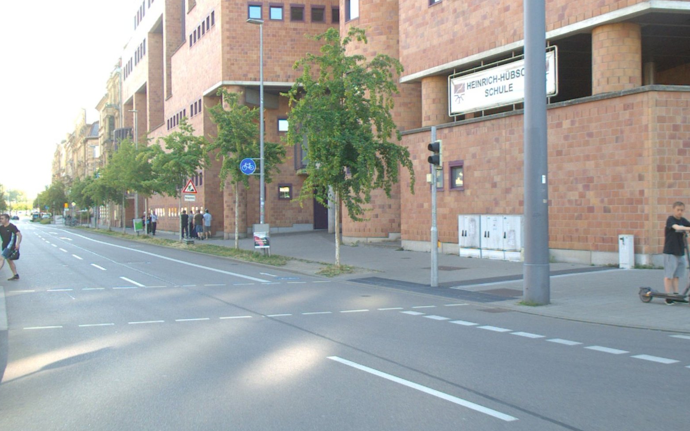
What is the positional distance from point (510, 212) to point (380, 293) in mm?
8017

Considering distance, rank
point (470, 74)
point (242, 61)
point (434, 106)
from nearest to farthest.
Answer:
point (470, 74), point (434, 106), point (242, 61)

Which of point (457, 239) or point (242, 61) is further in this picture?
point (242, 61)

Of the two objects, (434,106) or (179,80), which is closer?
(434,106)

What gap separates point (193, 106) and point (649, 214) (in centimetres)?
3467

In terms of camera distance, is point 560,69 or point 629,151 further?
point 560,69

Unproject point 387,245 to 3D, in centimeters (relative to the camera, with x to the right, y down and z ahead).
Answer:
(189, 126, 3131)

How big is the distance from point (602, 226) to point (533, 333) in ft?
34.2

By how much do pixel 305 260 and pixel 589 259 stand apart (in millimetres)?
11405

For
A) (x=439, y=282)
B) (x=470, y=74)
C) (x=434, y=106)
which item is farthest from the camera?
(x=434, y=106)

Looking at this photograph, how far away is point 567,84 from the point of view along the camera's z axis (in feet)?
93.3

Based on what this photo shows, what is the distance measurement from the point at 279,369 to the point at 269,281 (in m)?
12.4

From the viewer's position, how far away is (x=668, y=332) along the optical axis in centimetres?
1068

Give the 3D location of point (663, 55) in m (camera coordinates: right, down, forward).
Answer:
(10.47, -5.03, 23.15)

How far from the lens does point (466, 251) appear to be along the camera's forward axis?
24.4 meters

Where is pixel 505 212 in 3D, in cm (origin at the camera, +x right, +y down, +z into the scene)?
(523, -10, 2319)

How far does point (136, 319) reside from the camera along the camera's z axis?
12044 millimetres

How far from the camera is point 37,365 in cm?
819

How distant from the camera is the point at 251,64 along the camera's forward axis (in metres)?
40.9

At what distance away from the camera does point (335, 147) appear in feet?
64.2

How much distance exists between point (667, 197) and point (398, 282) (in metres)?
7.25

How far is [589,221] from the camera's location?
20.0 meters

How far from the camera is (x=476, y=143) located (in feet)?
80.2
